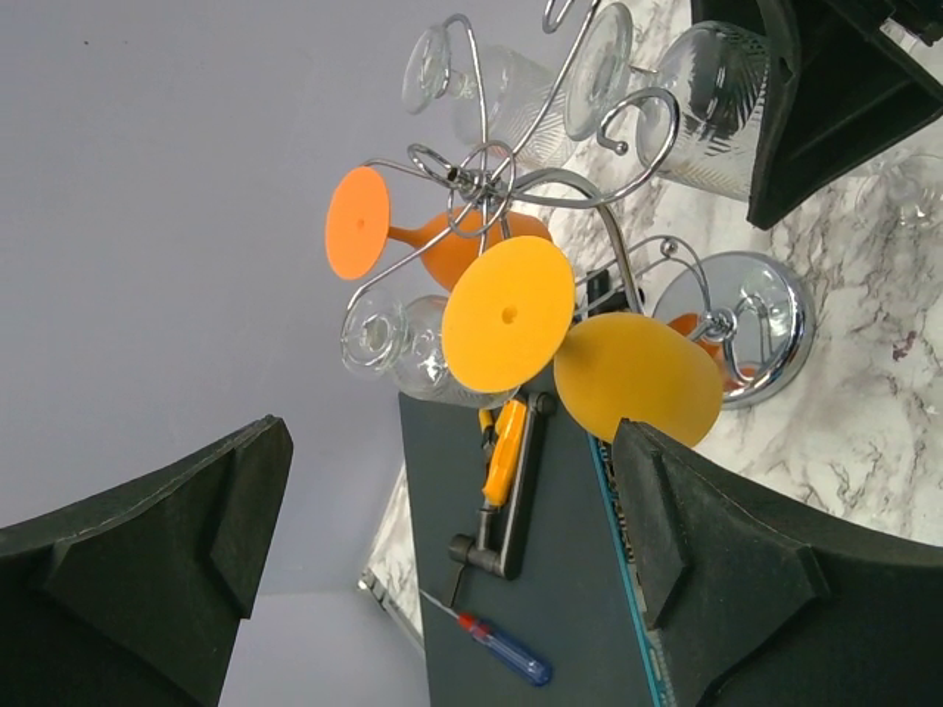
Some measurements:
The dark board at <590, 588> is on the left or the right of the end effector? Use a full sentence. The dark board at <590, 588> lies to the gripper's right.
What's the approach distance from the fingertips to the rack at <752, 315>? Use a full sentence. The remaining forward travel before the fingers are even with the rack at <752, 315> is 10.9 inches.
How far must the arm move sideways so the gripper is aligned with the rack at <752, 315>? Use a full sentence. The left/right gap between the gripper fingers and the rack at <752, 315> measures 9.9 inches right.
Would the dark board at <590, 588> remain out ahead of the end effector after it moves 9 inches forward? (yes/no) No.
